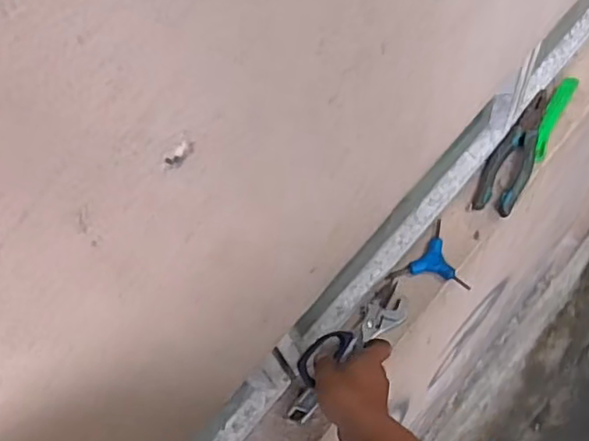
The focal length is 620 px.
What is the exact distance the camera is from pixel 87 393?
0.231 meters

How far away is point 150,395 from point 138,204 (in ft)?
0.367

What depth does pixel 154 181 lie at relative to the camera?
0.623 ft

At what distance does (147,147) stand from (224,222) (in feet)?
0.197

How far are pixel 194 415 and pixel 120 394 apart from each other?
0.291 feet

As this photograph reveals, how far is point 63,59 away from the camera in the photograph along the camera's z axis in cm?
14.6

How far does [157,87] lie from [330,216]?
158 millimetres

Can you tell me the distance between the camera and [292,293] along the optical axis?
0.333m

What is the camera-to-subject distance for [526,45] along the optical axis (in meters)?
0.406

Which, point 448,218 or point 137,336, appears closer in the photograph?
point 137,336

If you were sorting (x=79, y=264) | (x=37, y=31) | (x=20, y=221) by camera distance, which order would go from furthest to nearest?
1. (x=79, y=264)
2. (x=20, y=221)
3. (x=37, y=31)

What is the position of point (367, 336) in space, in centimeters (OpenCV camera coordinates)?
(8.7, 13.7, 71.7)

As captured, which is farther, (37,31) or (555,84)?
(555,84)

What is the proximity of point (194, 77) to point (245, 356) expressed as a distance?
0.621 ft

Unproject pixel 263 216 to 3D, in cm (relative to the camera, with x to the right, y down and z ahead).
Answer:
(-1.1, -0.1, 25.6)

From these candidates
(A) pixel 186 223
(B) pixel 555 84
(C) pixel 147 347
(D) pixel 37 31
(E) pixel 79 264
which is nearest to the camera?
(D) pixel 37 31

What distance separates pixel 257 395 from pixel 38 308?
53.7cm

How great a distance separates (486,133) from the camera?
2.651 feet

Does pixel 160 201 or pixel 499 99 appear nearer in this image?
pixel 160 201

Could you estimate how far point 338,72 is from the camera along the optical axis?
235 millimetres

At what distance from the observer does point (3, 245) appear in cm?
16.2

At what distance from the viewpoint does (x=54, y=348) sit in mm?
201

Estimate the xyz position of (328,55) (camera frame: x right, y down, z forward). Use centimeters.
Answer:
(1.4, -5.6, 22.3)
